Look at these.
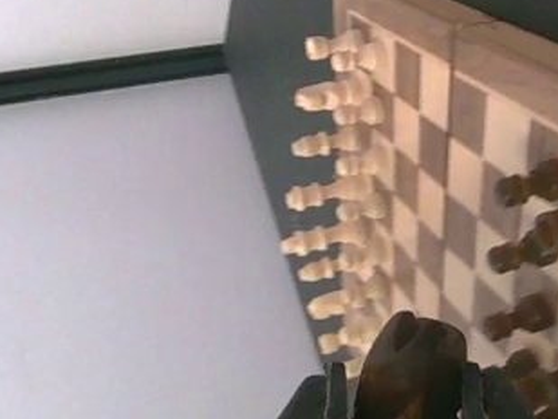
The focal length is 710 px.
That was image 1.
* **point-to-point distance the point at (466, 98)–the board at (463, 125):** 14 millimetres
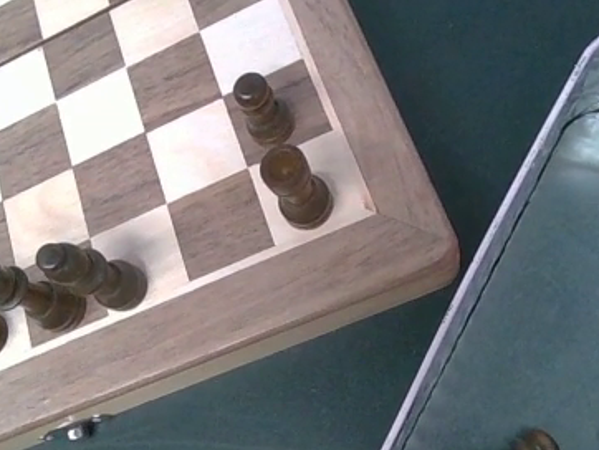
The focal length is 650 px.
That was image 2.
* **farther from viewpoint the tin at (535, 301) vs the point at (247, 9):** the point at (247, 9)
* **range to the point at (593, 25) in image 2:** 232 millimetres
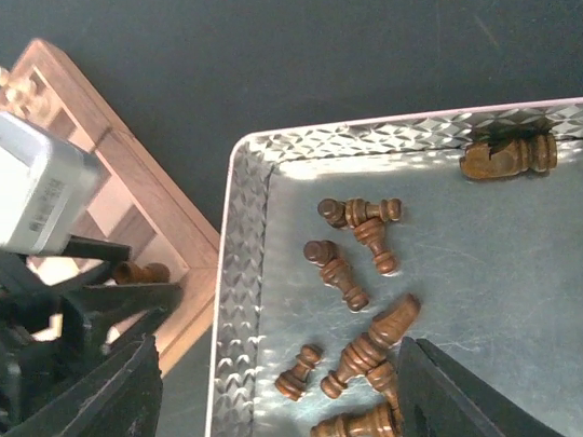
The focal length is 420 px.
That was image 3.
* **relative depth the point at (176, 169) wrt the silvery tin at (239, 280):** 68 millimetres
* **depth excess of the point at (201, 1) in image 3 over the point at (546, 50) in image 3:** 97 millimetres
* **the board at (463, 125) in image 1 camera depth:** 314 millimetres
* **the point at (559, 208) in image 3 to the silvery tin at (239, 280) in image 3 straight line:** 155 millimetres
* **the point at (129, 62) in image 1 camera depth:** 898 millimetres
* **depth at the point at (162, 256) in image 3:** 250 millimetres
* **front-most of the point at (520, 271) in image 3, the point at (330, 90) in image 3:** the point at (520, 271) in image 3
